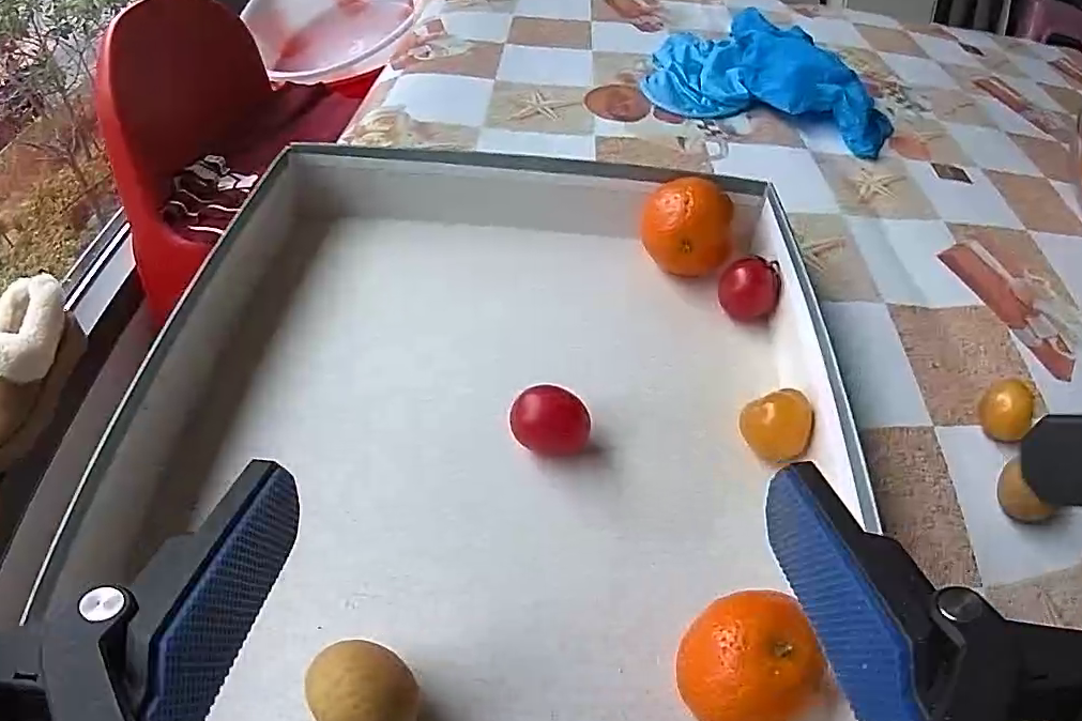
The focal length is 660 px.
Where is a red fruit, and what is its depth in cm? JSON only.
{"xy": [551, 423], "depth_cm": 18.6}
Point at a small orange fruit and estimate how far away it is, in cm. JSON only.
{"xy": [747, 669], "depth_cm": 12.1}
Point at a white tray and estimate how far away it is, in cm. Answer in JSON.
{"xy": [361, 331], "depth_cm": 23.5}
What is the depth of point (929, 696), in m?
0.056
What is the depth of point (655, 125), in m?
0.367
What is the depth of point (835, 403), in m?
0.179
